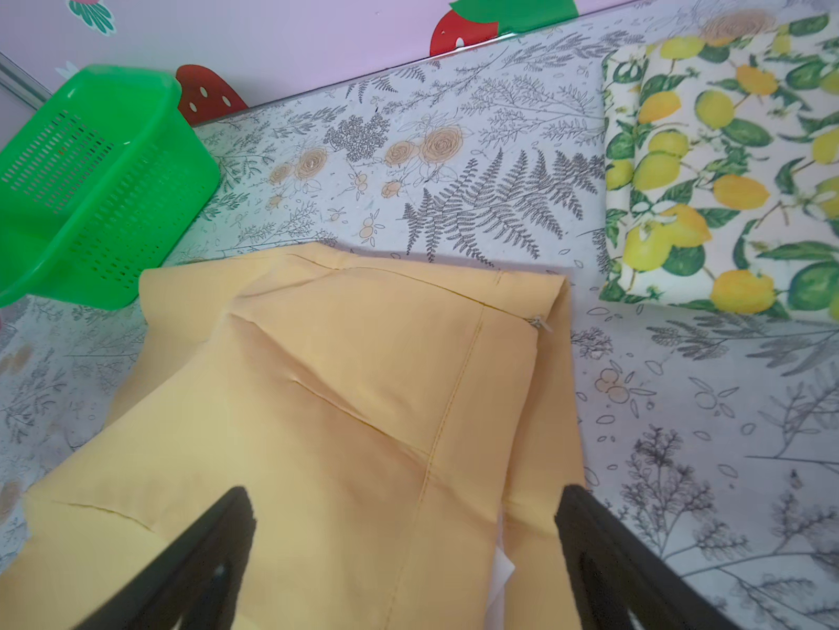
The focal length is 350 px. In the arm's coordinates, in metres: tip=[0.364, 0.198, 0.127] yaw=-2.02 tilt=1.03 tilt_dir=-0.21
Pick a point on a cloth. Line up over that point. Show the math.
Cloth: pixel (759, 217)
Spot straight below the gripper: (480, 518)
Error right in the picture ≈ 0.152 m
Error up in the picture ≈ 0.120 m
Picture right, in the arm's axes = (cos(yaw), sin(yaw)) = (cos(-2.02), sin(-2.02)) = (-0.434, -0.901)
Picture up, in the arm's axes = (-sin(yaw), cos(yaw)) = (0.901, -0.434)
Move = error right * picture right + error up * picture up = 0.152 * (-0.434, -0.901) + 0.120 * (0.901, -0.434) = (0.042, -0.189) m
Target = tip + move = (0.364, 0.198) + (0.042, -0.189) = (0.406, 0.009) m
Distance to move = sqrt(0.042^2 + (-0.189)^2) = 0.194 m
Lined up before the move (within 0.02 m)? 0.194 >= 0.02, so no
